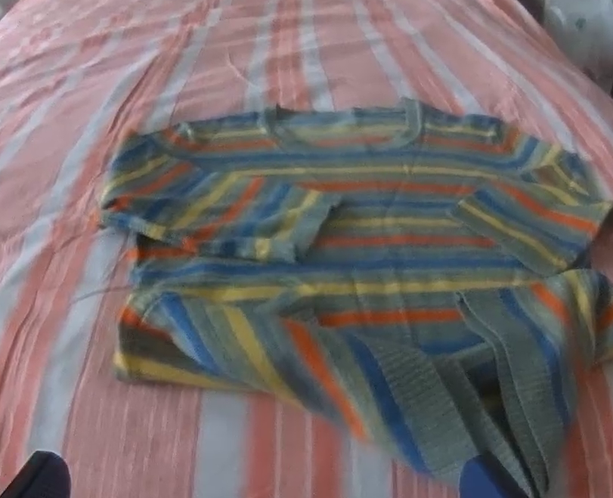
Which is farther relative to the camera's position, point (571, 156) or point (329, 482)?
point (571, 156)

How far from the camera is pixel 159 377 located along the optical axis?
25.4 centimetres

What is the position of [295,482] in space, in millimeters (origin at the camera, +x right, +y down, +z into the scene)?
(-4, 121, 222)

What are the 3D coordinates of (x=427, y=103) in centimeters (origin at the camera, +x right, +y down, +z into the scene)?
(15.1, -18.4, 55.0)

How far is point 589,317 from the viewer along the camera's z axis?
0.272m

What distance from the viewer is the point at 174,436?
9.38 inches

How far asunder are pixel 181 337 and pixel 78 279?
5.41 inches

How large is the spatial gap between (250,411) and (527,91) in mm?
572

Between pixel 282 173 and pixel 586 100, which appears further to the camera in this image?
pixel 586 100

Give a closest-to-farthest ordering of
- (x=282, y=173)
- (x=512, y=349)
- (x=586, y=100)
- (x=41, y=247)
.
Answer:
1. (x=512, y=349)
2. (x=41, y=247)
3. (x=282, y=173)
4. (x=586, y=100)

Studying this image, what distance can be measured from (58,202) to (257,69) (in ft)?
1.140

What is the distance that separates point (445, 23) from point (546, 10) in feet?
2.943

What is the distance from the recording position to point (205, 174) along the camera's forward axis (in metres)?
0.420

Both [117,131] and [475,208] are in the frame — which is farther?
[117,131]

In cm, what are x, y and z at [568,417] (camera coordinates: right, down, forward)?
(15.9, 9.2, 23.3)

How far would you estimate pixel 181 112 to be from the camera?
1.713 ft

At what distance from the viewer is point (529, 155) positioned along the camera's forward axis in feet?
1.557

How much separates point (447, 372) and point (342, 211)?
18.2 cm

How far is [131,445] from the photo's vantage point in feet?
0.765

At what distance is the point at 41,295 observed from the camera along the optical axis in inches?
12.37

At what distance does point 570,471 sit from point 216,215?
315 mm

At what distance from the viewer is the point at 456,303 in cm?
30.5

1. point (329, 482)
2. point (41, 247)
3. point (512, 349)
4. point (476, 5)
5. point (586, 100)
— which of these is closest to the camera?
point (329, 482)
